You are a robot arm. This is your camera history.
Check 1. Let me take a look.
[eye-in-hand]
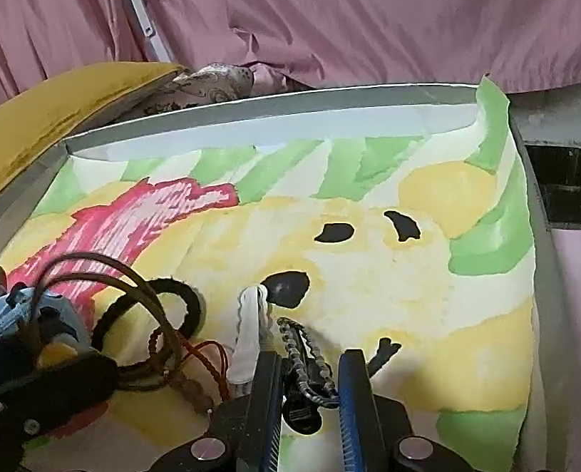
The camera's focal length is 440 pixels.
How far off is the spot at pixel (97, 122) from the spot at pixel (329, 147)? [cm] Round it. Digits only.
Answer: 55
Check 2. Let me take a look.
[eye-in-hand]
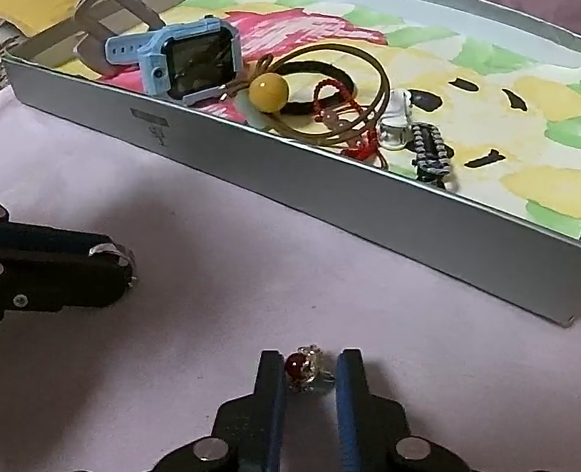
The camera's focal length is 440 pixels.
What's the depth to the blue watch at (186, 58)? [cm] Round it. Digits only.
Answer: 20
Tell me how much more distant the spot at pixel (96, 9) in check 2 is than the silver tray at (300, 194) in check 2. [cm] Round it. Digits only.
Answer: 12
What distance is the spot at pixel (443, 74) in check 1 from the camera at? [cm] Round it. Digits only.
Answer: 111
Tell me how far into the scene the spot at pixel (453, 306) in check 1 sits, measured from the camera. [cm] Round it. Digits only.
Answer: 16
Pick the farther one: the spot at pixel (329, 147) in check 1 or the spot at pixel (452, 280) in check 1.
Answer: spot at pixel (329, 147) in check 1
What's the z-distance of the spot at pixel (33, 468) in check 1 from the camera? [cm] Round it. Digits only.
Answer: 14
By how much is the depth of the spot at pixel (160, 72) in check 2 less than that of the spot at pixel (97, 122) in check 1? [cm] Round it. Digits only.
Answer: 48
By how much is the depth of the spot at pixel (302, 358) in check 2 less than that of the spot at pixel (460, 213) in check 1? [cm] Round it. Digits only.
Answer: 7
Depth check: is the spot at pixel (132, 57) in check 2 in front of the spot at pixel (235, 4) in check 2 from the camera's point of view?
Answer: yes
